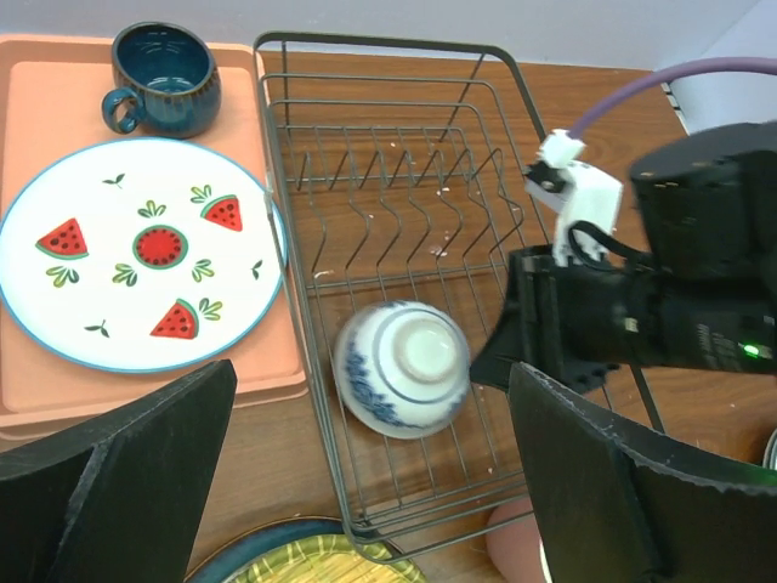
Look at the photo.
Tapping the dark blue cup on its left edge sends it which way, away from the centre or toward the centre of the image?
Toward the centre.
Would you be wrong to say the dark blue cup is in neither the centre nor the right of the picture?
No.
